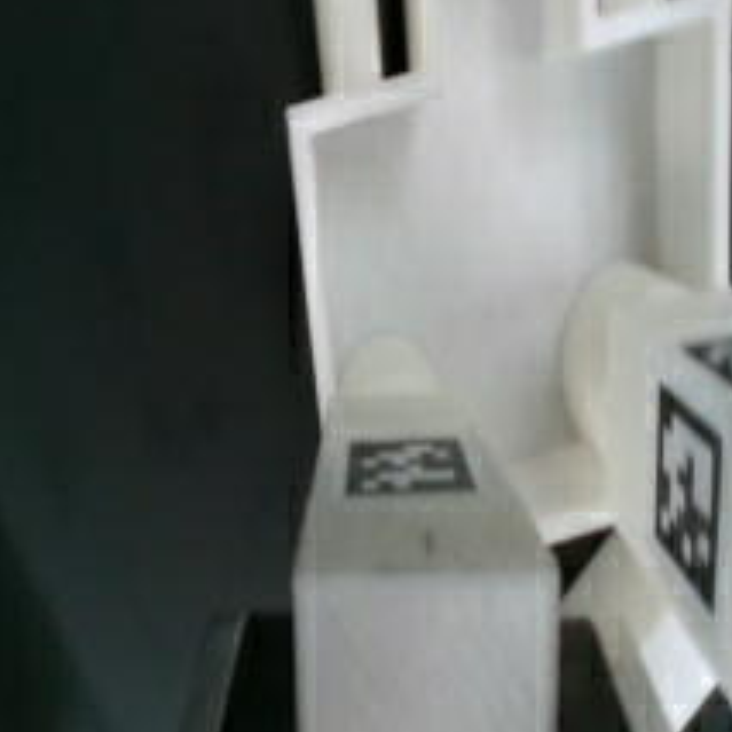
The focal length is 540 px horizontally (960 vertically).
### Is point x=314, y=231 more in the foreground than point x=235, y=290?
yes

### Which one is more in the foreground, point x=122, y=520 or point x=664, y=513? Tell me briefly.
Going with point x=664, y=513.

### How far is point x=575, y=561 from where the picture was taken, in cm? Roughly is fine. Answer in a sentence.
It's roughly 17 cm from the lens.

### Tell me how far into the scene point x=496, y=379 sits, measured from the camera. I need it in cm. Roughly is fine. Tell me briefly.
Somewhere near 16 cm.

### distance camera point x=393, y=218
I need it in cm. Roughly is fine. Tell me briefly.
15 cm.

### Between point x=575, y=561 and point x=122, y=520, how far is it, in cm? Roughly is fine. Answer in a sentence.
I'd say 14 cm.

